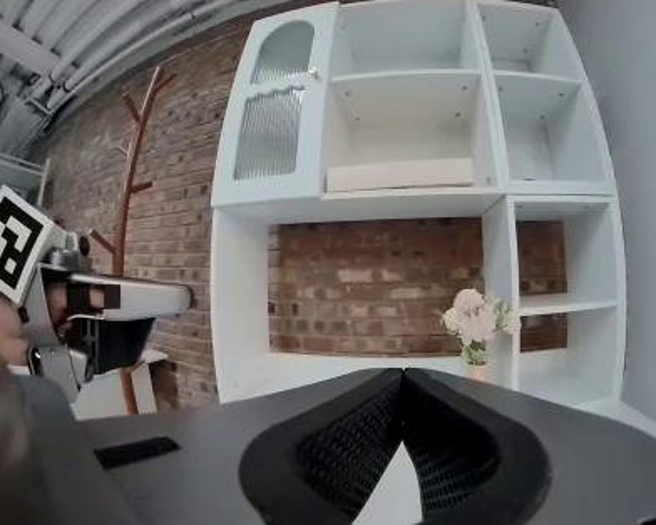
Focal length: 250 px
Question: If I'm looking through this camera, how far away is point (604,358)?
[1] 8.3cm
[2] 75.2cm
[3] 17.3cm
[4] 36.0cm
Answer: [4] 36.0cm

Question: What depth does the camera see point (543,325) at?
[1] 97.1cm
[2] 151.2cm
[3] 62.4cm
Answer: [3] 62.4cm

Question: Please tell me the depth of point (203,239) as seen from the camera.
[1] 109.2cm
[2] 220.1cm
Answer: [1] 109.2cm

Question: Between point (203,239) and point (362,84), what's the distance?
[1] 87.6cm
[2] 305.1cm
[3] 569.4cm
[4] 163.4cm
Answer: [1] 87.6cm

